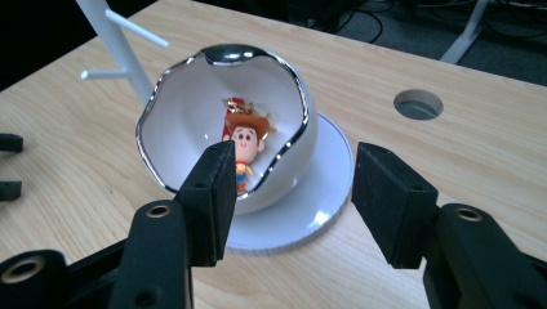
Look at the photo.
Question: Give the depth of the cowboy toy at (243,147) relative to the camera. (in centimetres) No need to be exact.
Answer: 24cm

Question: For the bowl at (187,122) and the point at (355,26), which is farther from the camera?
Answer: the point at (355,26)

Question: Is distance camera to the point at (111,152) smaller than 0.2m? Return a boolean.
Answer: false

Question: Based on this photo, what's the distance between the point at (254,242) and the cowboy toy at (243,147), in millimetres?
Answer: 78mm

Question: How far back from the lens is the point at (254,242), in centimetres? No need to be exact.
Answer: 22cm

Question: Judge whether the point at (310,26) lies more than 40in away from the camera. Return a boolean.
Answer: true

